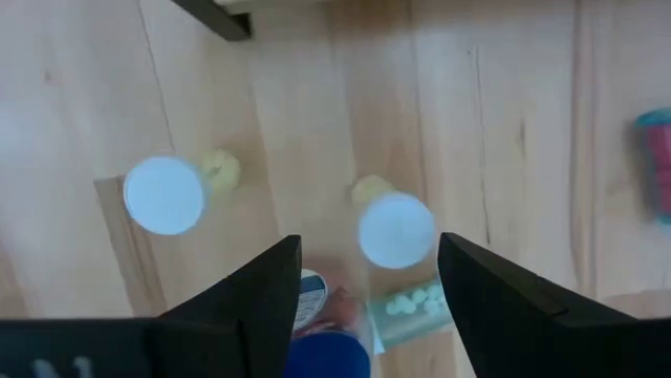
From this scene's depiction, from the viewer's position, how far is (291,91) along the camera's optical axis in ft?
0.54

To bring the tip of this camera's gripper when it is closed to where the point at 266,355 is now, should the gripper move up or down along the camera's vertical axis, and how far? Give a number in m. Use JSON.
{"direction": "down", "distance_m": 0.017}

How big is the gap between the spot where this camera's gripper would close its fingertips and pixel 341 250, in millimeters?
74

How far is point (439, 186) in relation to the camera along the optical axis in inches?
6.92

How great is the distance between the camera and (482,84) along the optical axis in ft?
0.54

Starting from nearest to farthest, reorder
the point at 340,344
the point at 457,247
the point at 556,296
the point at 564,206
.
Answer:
the point at 556,296, the point at 457,247, the point at 340,344, the point at 564,206

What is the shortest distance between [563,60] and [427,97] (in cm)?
6.8

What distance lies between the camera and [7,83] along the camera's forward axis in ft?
0.52

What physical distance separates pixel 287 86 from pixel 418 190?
0.08 metres

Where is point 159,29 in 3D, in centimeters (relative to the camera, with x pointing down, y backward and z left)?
(-7.4, -15.6, 8.3)

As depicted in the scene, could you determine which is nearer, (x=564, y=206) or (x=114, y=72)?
(x=114, y=72)

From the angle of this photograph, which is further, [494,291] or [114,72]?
[114,72]

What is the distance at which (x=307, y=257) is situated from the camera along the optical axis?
182 millimetres

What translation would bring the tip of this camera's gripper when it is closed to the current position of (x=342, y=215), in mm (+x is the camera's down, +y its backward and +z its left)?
(-5, -68, 10)

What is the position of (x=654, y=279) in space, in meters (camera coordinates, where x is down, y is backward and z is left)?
(0.051, -0.192, -0.178)

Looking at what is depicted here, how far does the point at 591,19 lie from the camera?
16.0 centimetres

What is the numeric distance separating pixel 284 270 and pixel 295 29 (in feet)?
0.39

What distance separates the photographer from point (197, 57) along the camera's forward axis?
0.16 metres

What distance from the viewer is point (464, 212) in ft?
0.59

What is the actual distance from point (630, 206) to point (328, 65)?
176 mm

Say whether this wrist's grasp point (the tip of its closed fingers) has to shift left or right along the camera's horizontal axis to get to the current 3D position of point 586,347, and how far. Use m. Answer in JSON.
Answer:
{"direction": "right", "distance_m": 0.026}

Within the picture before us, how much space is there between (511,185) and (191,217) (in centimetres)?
15.3

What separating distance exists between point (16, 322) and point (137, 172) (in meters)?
0.08

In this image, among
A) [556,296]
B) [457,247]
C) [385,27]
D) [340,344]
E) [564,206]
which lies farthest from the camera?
[564,206]

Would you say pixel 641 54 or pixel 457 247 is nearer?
pixel 457 247

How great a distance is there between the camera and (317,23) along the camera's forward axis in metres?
0.16

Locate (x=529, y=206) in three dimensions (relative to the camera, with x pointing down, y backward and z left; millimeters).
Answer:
(9, -180, -100)
